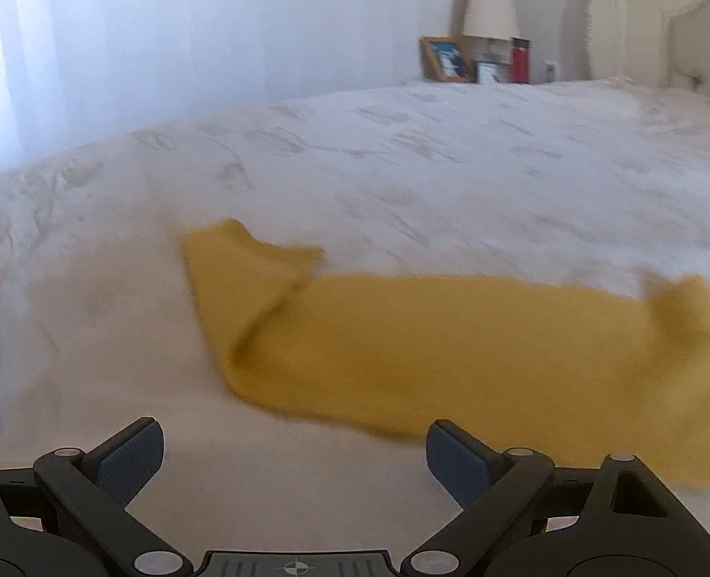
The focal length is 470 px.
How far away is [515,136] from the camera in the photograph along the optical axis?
0.453 meters

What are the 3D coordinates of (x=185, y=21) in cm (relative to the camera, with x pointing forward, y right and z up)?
(85.2, -35.2, 60.0)

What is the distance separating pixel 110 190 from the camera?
0.271 m

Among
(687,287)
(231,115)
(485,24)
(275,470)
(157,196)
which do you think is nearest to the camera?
(275,470)

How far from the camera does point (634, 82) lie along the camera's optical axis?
100.3cm

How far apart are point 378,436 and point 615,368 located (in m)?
0.110

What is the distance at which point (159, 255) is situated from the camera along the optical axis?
226mm

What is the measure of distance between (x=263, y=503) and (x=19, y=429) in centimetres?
9.6

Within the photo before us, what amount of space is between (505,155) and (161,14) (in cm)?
83.1

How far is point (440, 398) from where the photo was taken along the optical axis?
6.38 inches

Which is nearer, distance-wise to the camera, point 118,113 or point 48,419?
point 48,419

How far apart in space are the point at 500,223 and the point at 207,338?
0.639 ft

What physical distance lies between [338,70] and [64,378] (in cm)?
119.5

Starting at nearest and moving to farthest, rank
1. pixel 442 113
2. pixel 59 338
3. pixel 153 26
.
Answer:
pixel 59 338, pixel 442 113, pixel 153 26

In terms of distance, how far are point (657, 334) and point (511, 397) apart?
0.315ft

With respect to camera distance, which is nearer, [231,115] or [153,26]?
[231,115]

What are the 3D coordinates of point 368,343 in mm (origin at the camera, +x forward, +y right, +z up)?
(187, 6, -22)

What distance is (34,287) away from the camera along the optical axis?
19.5cm

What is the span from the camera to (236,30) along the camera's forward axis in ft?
3.084

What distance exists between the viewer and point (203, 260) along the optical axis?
0.740 feet

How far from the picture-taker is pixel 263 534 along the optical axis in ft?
0.363

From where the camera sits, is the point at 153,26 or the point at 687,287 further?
the point at 153,26

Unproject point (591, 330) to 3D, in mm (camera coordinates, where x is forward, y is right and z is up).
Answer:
(195, 110, -18)
